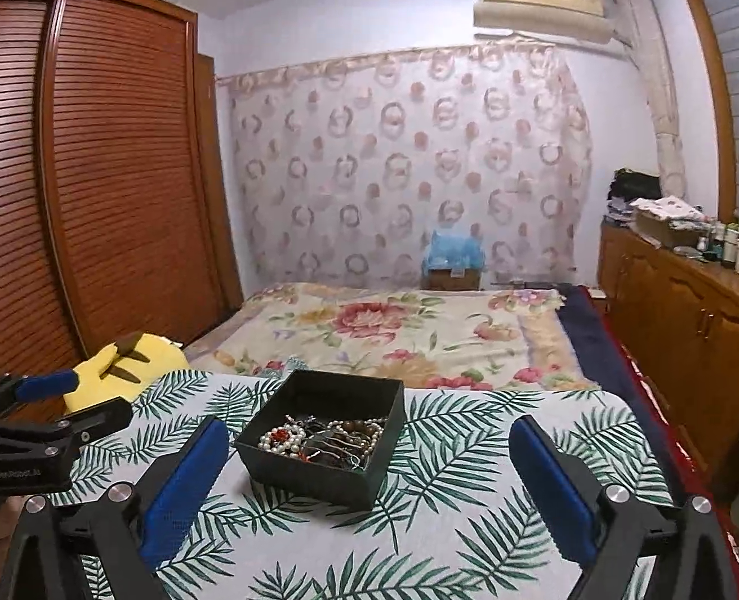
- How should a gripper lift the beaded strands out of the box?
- Gently and slowly, avoiding tangles
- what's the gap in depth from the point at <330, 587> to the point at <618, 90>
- 1.29 m
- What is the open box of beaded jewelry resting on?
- A white leaf-patterned cloth
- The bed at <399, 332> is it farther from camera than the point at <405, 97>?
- no
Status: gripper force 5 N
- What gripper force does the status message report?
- 5 N
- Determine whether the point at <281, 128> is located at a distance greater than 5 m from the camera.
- no
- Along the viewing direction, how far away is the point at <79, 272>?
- 0.73 m
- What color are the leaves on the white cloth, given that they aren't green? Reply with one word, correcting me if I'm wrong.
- Green
